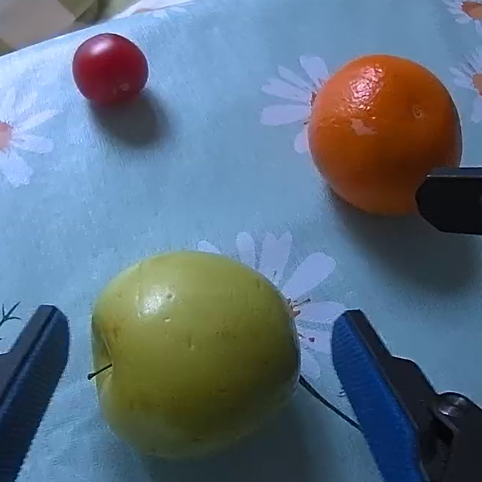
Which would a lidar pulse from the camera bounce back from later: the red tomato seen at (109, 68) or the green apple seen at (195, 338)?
The red tomato.
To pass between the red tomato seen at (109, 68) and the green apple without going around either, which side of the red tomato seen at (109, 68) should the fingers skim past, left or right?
Right.
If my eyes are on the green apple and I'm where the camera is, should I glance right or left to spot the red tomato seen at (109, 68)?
Left.
